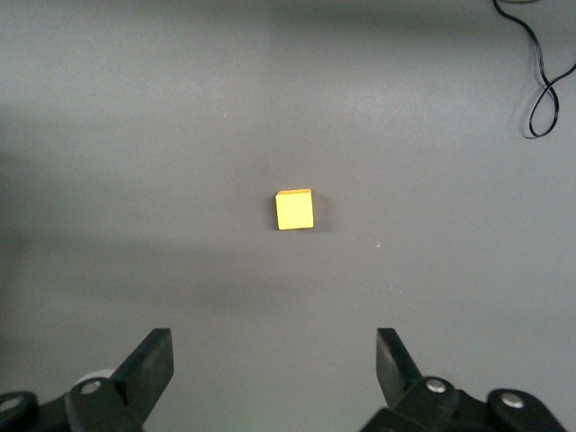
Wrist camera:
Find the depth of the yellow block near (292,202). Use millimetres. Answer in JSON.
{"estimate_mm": 496}
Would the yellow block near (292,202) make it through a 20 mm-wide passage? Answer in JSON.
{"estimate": false}
